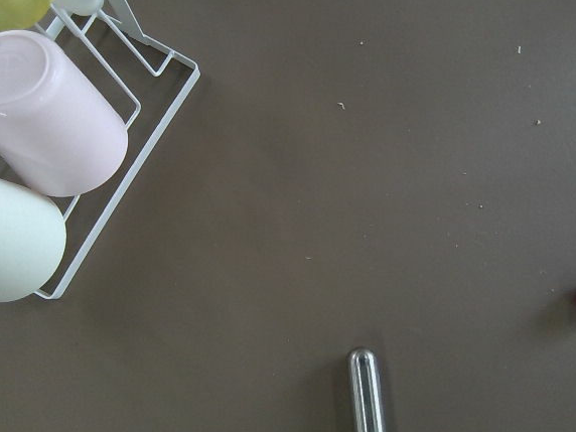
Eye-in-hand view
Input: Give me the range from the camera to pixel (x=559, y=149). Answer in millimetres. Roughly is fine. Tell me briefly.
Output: About 416 mm from the camera.
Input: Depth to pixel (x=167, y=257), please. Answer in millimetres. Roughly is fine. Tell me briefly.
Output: The depth is 387 mm.
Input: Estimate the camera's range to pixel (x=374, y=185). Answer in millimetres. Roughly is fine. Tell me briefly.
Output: Estimated at 404 mm.
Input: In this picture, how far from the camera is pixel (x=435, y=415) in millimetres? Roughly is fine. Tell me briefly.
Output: 374 mm from the camera.
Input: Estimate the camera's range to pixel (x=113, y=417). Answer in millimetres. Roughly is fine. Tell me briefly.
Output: Estimated at 365 mm.
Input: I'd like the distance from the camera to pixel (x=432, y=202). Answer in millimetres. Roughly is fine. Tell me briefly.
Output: Approximately 404 mm.
